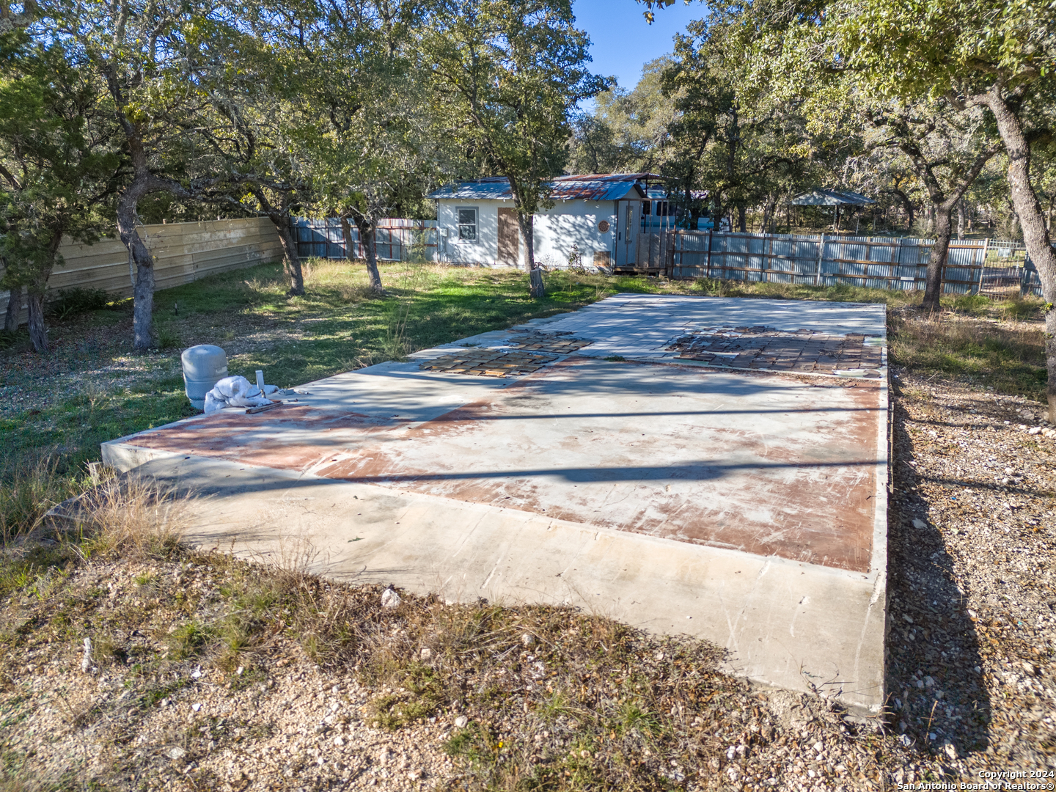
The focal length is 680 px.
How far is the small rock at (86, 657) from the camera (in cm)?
361.7
